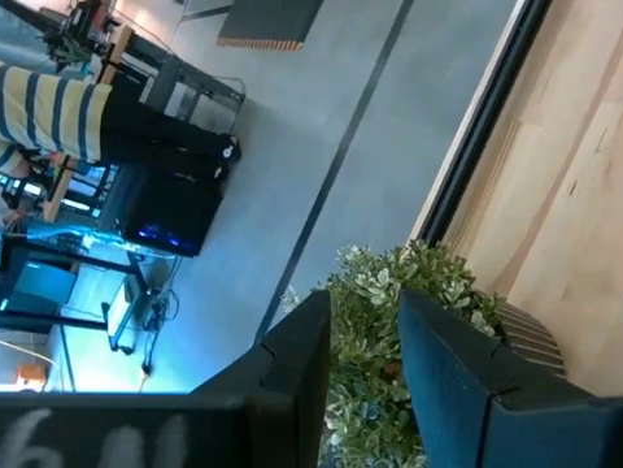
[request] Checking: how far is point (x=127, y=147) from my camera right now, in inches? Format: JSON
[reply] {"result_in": 100.9}
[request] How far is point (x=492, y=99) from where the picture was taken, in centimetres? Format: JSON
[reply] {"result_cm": 45.8}
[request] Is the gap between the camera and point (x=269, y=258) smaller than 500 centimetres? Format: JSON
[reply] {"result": true}
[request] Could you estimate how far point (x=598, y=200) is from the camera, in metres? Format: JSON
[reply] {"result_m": 0.360}
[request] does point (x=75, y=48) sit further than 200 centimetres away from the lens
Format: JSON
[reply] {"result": true}
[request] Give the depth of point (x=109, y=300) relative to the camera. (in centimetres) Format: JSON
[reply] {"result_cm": 366.9}
